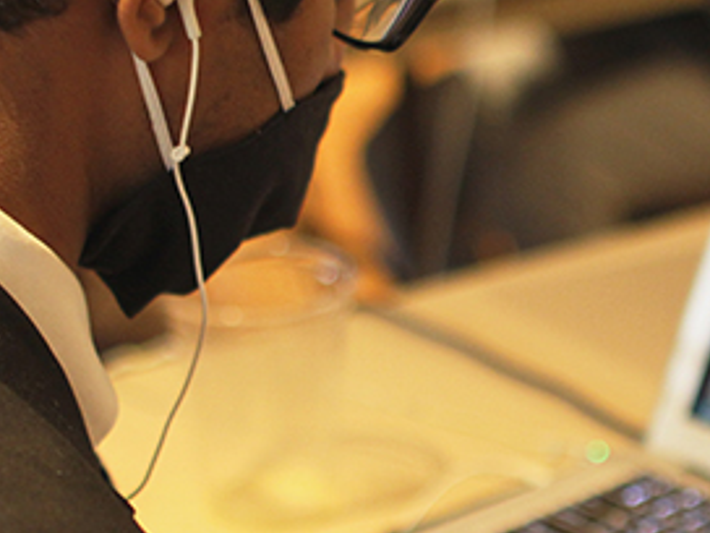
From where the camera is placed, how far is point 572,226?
2.11 m

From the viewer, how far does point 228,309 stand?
3.69ft

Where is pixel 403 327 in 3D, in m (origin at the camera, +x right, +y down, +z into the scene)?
(0.04, 0.05, 1.35)

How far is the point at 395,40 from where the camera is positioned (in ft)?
2.54

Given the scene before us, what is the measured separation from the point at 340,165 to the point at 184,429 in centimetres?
183

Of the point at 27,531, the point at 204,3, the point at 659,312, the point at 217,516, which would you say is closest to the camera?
the point at 27,531

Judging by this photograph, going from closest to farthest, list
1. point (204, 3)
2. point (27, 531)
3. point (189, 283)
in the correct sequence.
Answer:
point (27, 531), point (204, 3), point (189, 283)

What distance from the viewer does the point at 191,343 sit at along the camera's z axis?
1.15 metres

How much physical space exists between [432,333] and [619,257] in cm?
21

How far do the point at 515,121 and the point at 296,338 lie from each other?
1.21 metres

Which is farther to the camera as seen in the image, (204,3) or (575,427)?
(575,427)

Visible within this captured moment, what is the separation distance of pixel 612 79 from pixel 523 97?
14cm

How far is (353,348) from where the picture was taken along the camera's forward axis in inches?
51.7

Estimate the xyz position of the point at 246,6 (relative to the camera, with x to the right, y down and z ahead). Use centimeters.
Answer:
(-4, -10, 70)

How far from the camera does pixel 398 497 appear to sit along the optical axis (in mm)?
1115

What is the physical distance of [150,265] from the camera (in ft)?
2.64

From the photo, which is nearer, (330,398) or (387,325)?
(330,398)

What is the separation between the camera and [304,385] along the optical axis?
1132mm

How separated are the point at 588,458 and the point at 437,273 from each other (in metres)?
1.25

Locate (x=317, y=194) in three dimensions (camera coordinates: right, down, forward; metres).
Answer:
(-0.06, -0.12, 2.84)

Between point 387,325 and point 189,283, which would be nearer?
point 189,283

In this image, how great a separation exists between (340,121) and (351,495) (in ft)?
6.72

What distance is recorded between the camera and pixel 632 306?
1358 mm
